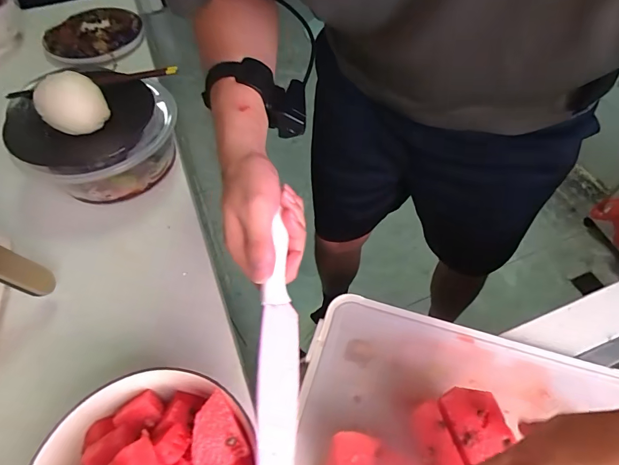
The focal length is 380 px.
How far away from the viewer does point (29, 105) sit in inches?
24.66

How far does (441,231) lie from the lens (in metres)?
0.78

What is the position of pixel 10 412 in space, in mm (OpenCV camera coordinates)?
(-351, 212, 460)

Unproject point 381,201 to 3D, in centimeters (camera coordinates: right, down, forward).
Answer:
(14.2, -6.0, 73.4)

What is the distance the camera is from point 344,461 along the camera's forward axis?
1.111 feet

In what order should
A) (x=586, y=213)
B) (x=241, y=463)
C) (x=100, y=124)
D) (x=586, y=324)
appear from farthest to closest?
(x=586, y=213) → (x=100, y=124) → (x=586, y=324) → (x=241, y=463)

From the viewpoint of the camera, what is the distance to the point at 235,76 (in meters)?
0.40

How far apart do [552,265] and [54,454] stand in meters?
1.62

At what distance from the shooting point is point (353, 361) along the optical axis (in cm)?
44.1

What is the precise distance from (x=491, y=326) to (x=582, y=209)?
2.060 feet

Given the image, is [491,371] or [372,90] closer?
[491,371]

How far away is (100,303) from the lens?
0.56 meters

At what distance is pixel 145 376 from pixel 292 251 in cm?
18.8

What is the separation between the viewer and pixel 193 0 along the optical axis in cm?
40.9

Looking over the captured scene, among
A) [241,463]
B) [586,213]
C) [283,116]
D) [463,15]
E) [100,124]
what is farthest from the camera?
[586,213]

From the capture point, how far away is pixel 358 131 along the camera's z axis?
70.8 cm

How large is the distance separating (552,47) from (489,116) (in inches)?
5.93

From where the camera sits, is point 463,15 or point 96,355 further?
point 96,355

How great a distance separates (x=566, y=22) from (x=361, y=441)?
369mm

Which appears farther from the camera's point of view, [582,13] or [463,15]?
[463,15]

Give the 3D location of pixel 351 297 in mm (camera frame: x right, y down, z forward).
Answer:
(55, 84, 485)

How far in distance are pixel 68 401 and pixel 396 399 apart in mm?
409

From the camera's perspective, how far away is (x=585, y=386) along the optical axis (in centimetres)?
40.8
